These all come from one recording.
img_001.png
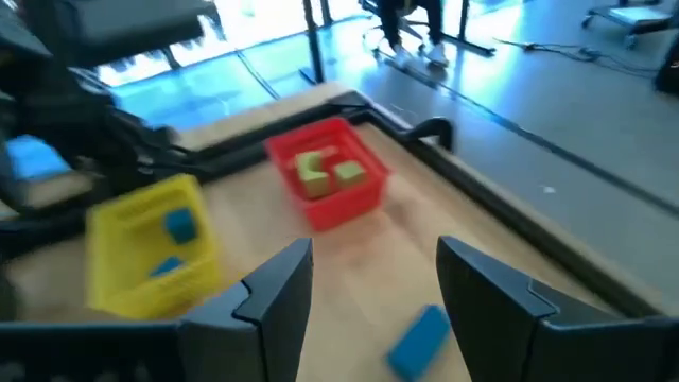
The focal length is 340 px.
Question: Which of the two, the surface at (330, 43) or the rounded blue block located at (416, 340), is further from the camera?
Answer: the surface at (330, 43)

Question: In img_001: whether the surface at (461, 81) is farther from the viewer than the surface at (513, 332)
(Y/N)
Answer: Y

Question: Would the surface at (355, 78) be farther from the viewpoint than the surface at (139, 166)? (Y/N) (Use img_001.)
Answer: Y

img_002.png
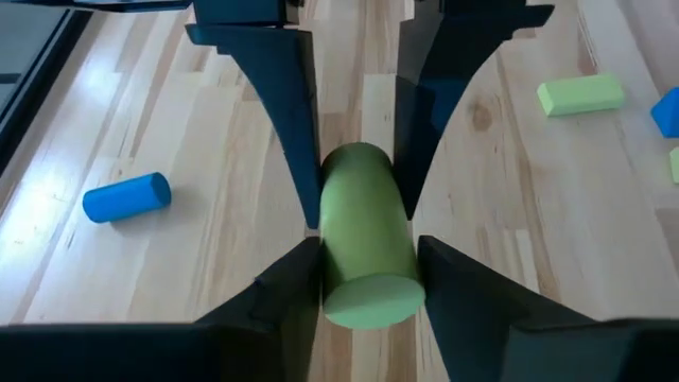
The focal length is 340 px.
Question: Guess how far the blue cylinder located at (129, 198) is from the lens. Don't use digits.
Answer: eleven inches

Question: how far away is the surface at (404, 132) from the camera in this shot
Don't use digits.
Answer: five inches

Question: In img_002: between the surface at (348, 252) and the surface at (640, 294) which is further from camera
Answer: the surface at (640, 294)

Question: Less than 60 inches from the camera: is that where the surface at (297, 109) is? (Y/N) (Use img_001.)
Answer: Y

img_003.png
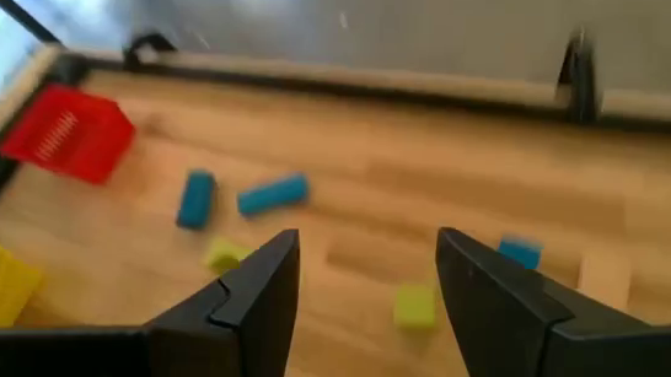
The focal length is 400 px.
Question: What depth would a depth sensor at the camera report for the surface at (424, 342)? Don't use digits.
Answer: thirteen inches

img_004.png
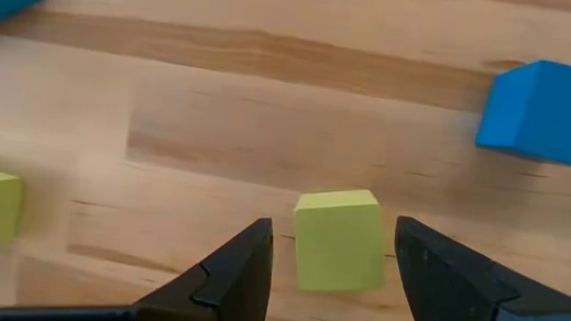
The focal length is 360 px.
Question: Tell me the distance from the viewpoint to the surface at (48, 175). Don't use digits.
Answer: seven inches

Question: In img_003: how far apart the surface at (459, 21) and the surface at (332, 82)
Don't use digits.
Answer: fifty-six inches

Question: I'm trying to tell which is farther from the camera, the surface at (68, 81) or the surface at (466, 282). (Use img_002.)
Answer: the surface at (68, 81)

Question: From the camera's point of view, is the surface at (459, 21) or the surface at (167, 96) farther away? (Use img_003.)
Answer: the surface at (459, 21)

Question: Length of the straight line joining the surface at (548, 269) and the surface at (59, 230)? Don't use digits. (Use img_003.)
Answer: twenty-two inches

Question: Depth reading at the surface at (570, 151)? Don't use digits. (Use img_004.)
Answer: four inches

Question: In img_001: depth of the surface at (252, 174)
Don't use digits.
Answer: twenty inches

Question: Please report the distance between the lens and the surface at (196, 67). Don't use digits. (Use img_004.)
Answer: six inches

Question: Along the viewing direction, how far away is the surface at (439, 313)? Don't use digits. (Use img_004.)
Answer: three inches

